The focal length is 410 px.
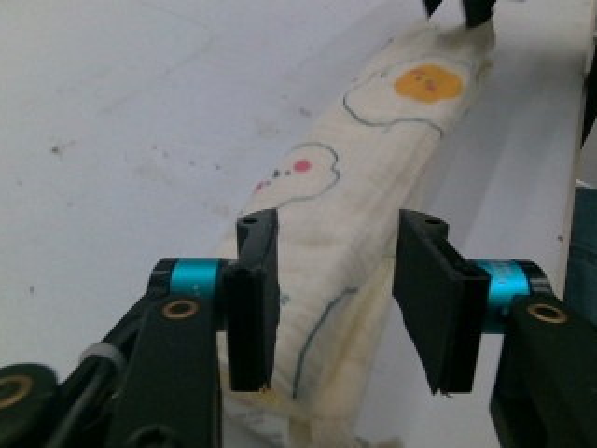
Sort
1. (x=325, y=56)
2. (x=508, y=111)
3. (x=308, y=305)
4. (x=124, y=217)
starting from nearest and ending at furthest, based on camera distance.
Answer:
(x=308, y=305) → (x=124, y=217) → (x=508, y=111) → (x=325, y=56)

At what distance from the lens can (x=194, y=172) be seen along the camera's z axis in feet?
0.719

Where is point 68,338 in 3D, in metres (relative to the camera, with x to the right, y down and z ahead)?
(-0.088, 0.044, 0.152)

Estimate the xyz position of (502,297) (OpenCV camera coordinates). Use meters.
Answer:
(0.039, 0.014, 0.076)

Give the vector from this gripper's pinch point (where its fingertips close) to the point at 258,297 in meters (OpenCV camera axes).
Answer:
(-0.018, 0.007, -0.038)

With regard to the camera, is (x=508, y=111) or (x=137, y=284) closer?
(x=137, y=284)

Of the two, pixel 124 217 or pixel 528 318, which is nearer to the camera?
pixel 528 318

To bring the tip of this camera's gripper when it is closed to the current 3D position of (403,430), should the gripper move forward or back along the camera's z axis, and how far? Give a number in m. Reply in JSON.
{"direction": "forward", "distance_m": 0.031}

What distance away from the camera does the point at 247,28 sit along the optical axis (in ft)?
1.139

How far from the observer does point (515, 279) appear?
0.078 metres

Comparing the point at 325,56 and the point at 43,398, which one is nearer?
the point at 43,398

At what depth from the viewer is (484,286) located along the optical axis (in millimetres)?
72

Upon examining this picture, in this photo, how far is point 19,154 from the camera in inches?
8.46

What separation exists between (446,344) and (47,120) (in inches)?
9.91

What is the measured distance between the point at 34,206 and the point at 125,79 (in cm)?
12.0

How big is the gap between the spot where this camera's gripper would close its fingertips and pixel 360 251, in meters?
0.050

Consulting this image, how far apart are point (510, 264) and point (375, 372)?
90 mm

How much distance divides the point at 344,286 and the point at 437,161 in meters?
0.138

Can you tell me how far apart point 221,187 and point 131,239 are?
0.053 meters

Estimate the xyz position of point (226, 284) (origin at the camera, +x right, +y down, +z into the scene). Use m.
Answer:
(-0.013, 0.011, 0.074)

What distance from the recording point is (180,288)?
3.14 inches

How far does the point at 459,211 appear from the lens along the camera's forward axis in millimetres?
220

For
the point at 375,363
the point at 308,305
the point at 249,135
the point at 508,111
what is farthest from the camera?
the point at 508,111

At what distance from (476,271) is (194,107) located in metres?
0.226

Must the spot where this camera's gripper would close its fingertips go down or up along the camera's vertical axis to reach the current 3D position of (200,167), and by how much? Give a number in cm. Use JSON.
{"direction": "up", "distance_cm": 3.8}

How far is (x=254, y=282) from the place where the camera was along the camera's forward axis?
73 millimetres

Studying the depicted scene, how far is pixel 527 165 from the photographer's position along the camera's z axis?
0.256 m
